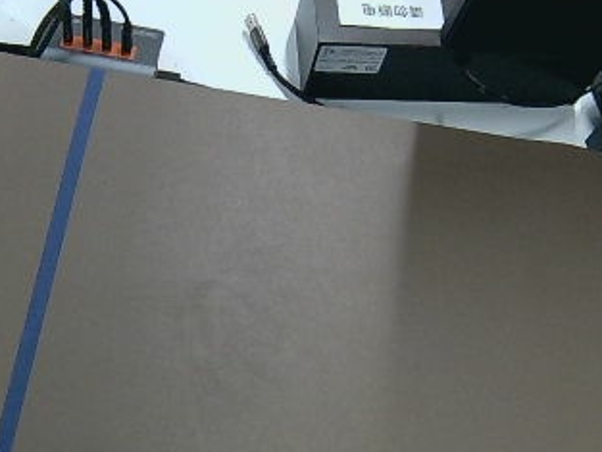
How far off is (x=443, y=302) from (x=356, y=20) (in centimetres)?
24.6

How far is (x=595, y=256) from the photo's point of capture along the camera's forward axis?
57.9 centimetres

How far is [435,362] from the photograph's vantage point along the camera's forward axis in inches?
20.70

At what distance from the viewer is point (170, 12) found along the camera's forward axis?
745 millimetres

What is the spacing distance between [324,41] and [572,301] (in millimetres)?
259

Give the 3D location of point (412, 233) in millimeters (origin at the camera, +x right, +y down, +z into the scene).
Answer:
(69, 5, 564)

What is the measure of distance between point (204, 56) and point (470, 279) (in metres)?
0.303

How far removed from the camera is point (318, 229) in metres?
0.554

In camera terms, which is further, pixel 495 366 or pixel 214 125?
pixel 214 125

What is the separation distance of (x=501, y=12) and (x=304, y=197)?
16.8cm

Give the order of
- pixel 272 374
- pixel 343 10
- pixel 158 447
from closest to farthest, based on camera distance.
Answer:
pixel 158 447 → pixel 272 374 → pixel 343 10

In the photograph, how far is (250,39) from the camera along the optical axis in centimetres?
74.5

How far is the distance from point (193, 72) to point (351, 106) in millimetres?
129

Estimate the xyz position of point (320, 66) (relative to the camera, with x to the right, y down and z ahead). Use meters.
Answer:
(0.014, -0.120, 0.693)

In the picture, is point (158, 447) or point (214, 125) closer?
point (158, 447)

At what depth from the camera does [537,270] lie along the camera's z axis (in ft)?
1.860

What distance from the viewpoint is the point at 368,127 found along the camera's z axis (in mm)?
595

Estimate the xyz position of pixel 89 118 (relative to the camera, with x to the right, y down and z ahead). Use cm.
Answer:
(-13.4, -6.9, 56.3)

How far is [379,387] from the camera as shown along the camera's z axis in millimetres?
512

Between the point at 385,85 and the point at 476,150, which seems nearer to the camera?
the point at 476,150

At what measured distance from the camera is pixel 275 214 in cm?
55.3

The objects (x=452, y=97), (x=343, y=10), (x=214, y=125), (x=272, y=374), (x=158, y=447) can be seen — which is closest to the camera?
(x=158, y=447)

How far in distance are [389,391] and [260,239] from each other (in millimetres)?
119
